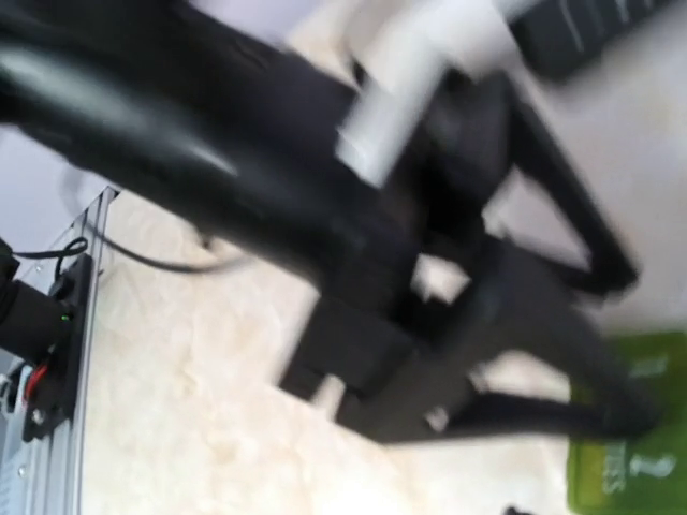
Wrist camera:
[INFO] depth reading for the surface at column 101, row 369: 41 centimetres
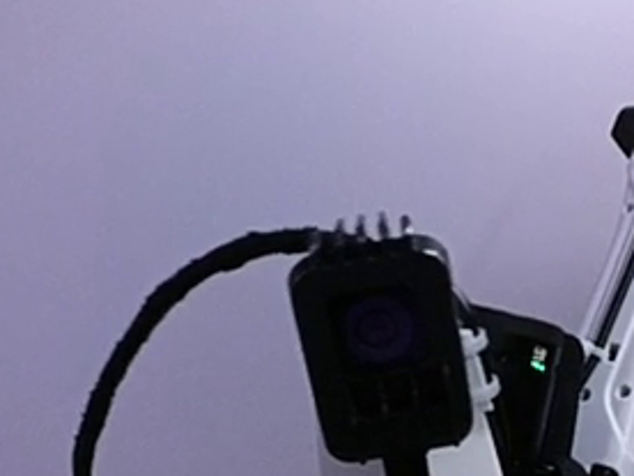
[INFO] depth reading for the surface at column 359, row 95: 67 centimetres
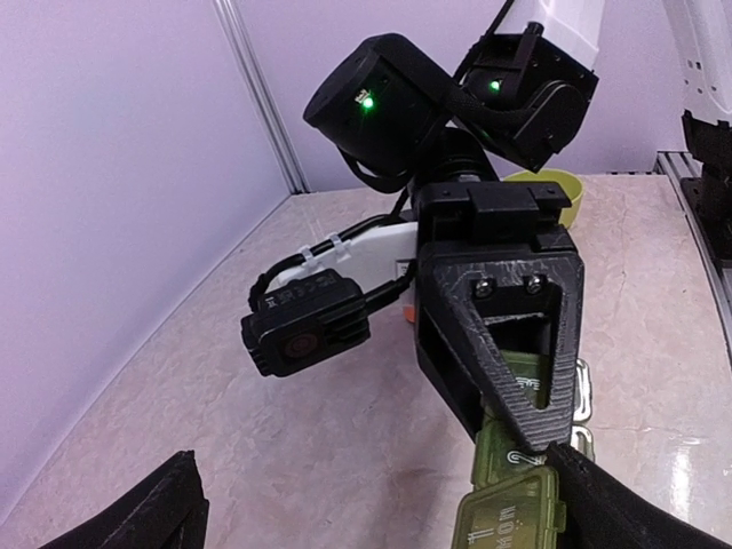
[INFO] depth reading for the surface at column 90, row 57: 45 centimetres
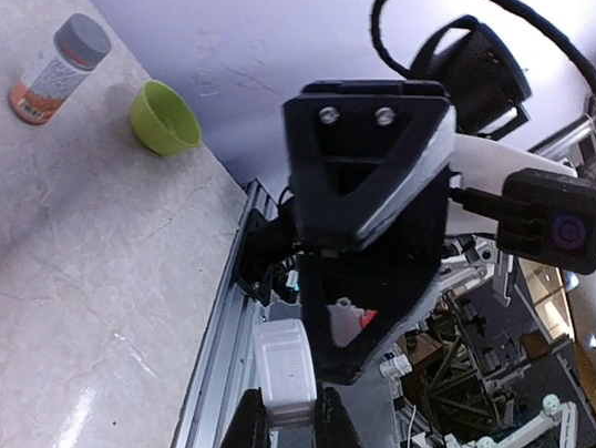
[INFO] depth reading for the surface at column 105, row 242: 34 centimetres
